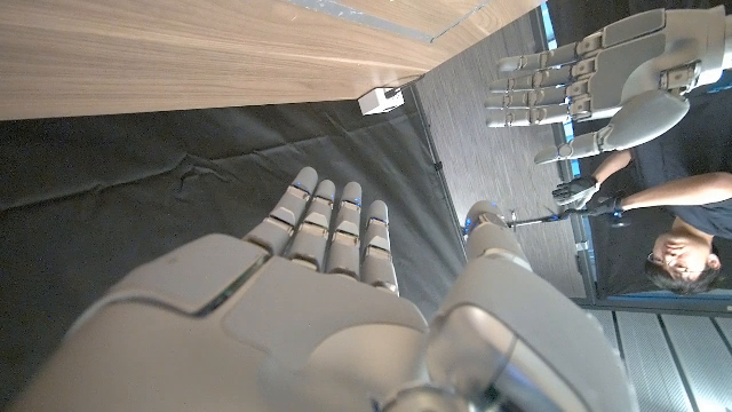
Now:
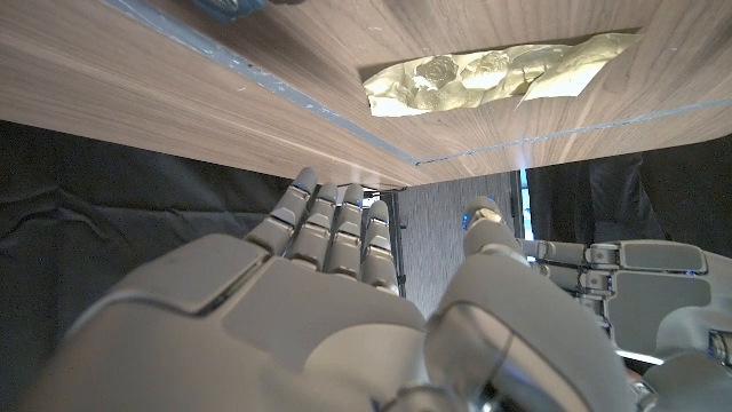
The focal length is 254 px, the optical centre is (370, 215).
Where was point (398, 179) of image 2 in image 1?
[415, 66]
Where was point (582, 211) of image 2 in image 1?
hidden
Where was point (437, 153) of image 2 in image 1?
[448, 21]
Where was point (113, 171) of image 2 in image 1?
[208, 132]
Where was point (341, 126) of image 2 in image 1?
[364, 24]
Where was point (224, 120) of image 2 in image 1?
[279, 54]
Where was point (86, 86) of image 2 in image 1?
[198, 59]
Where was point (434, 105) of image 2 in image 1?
out of view
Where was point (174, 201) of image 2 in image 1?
[252, 144]
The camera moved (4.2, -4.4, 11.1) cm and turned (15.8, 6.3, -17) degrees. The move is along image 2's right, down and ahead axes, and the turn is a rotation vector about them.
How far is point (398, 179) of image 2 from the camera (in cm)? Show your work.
In image 1: (415, 66)
Lens distortion: small, but non-square pixels can throw off triangulation
Estimated depth ≈ 60.2 cm
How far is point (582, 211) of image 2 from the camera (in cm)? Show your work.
In image 1: hidden, so can't triangulate
Estimated depth ≈ 111.5 cm
